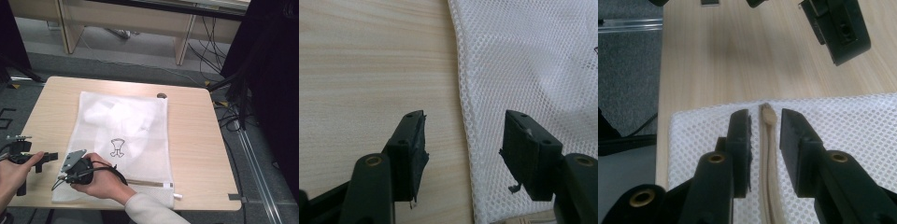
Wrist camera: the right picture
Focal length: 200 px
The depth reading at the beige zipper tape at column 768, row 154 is 5.8 inches.
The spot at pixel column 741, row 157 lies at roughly 2.9 inches from the camera.
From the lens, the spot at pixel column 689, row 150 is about 5.9 inches away.
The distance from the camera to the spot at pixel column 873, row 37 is 8.7 inches.
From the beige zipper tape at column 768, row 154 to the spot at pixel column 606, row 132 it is 12.6 inches.
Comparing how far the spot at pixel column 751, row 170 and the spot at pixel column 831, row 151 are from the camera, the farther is the spot at pixel column 751, row 170.
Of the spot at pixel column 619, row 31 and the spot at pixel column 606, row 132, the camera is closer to the spot at pixel column 606, row 132.
